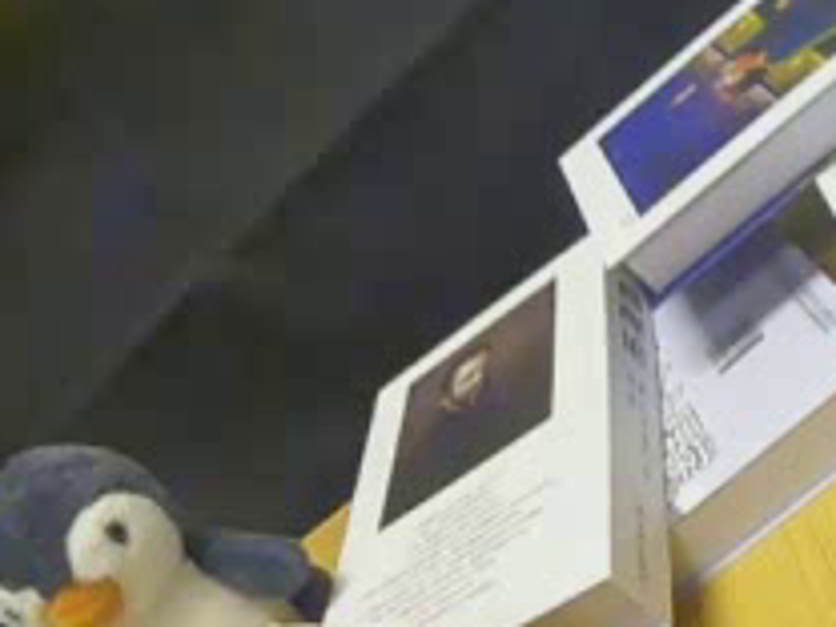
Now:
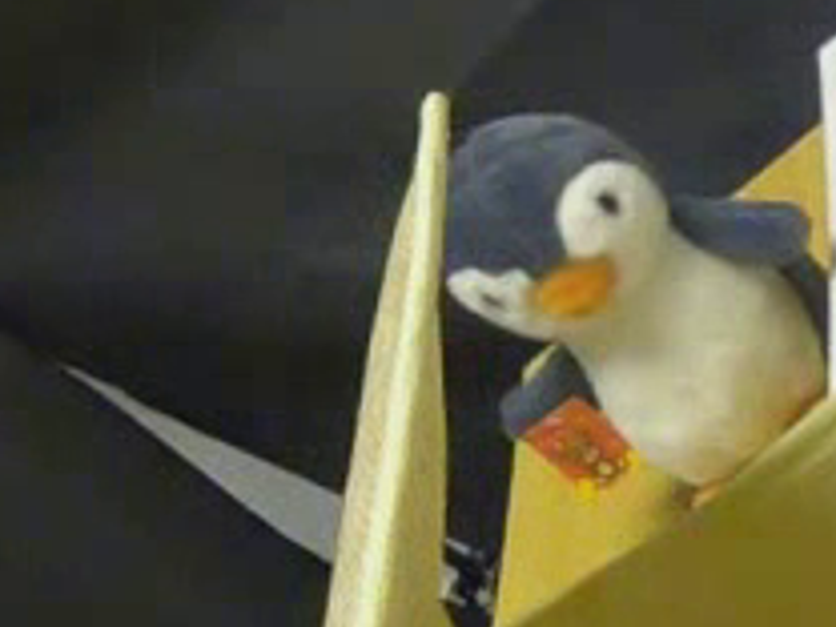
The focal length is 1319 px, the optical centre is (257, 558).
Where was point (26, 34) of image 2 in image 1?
out of view
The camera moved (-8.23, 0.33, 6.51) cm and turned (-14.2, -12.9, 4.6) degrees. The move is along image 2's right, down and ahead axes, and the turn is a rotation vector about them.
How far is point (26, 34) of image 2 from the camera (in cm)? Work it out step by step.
In image 1: out of view, so can't triangulate
Depth by eye ≈ 89.3 cm
